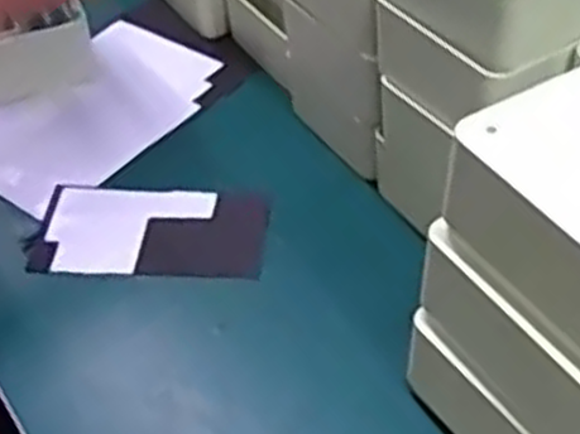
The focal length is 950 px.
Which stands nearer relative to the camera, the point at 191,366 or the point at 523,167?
the point at 523,167

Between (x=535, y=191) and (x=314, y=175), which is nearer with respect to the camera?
(x=535, y=191)

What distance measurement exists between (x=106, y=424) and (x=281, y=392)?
9.4cm

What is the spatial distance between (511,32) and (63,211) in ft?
1.009

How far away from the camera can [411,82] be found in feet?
1.770

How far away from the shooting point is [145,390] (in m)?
0.516

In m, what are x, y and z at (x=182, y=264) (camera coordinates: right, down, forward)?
(-0.065, 0.029, 0.584)

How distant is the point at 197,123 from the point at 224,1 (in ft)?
0.364

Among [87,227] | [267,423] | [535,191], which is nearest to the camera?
[535,191]

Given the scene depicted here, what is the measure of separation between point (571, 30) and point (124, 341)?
0.294 metres

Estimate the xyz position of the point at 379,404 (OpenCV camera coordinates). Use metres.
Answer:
(0.047, 0.098, 0.490)

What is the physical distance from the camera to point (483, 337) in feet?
1.530

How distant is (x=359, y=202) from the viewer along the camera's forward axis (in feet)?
1.986

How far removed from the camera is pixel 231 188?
62.2 cm

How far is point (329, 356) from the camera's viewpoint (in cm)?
51.2

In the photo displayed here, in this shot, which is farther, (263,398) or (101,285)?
(101,285)

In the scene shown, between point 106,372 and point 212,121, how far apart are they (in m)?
0.216

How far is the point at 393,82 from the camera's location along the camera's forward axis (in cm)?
54.5

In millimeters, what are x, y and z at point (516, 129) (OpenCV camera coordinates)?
(95, -37, 394)

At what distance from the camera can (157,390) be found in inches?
20.30

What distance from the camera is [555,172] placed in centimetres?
38.0

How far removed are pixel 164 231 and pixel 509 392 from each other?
0.804ft

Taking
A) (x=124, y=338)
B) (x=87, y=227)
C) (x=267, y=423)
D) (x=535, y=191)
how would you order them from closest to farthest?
(x=535, y=191) < (x=267, y=423) < (x=124, y=338) < (x=87, y=227)
